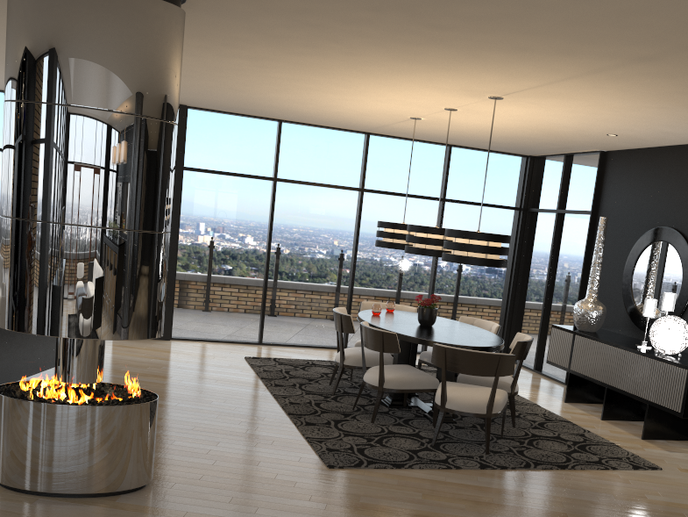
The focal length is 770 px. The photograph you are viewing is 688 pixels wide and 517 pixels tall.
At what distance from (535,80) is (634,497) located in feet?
9.65

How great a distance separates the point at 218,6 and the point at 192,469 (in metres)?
2.75

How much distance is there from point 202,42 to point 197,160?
392 cm

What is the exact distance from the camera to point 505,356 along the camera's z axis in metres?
5.72

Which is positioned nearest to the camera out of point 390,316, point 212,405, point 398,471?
point 398,471

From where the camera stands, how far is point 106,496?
13.9 feet

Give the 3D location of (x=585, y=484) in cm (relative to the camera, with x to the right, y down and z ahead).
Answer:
(172, 160, 533)

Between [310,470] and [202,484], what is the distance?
2.55ft

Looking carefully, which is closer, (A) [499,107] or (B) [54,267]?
(B) [54,267]

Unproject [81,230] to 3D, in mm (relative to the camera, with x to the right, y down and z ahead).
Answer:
(-1358, -140, 4074)

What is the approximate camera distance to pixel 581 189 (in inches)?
364

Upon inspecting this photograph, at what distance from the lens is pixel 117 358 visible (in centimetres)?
794

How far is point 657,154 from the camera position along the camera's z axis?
7.99 m

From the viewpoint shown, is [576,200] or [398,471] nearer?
[398,471]

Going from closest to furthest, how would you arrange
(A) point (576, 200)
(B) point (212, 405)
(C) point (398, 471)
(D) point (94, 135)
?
(D) point (94, 135) → (C) point (398, 471) → (B) point (212, 405) → (A) point (576, 200)

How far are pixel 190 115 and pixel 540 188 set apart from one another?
449cm

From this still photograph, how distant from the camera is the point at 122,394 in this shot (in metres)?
4.39

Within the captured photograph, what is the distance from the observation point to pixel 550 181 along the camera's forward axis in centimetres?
992

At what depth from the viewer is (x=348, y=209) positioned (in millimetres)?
9809

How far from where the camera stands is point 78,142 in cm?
405

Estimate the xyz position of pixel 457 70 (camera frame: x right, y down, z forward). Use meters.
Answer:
(0.78, -1.26, 5.40)

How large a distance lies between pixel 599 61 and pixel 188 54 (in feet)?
9.82

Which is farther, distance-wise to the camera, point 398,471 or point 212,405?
point 212,405
